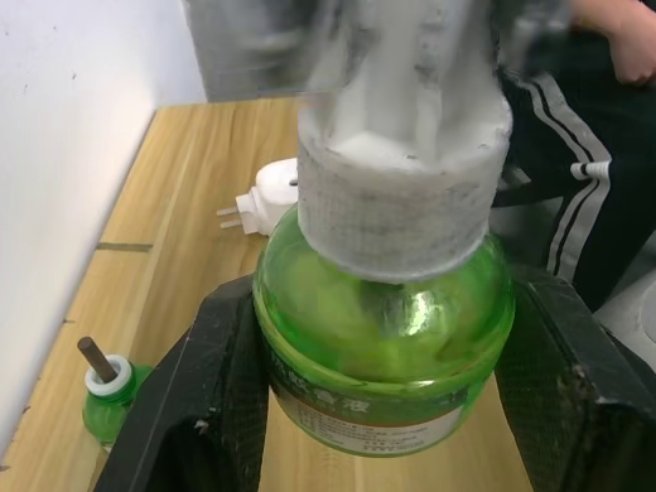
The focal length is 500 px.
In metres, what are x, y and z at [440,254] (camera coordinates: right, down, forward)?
(0.014, 0.001, 0.060)

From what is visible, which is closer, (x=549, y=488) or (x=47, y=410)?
(x=549, y=488)

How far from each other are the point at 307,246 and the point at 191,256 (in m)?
0.333

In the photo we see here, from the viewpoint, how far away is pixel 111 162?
17.54 inches

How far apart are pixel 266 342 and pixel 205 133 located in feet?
1.535

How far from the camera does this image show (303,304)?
69mm

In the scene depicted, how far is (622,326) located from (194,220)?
1.069 ft

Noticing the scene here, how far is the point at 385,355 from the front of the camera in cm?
6.7

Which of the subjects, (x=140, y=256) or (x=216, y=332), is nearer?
(x=216, y=332)

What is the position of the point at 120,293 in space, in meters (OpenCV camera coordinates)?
(-0.151, 0.034, 0.365)

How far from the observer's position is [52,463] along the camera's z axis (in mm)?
280

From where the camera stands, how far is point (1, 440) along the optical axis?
11.77 inches

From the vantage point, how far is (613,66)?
2.491ft

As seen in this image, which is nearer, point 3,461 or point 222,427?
point 222,427

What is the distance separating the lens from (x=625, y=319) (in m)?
0.325

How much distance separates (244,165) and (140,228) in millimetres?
108

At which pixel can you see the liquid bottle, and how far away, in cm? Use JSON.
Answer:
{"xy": [382, 352], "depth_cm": 6.7}

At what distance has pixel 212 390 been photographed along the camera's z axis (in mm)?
62
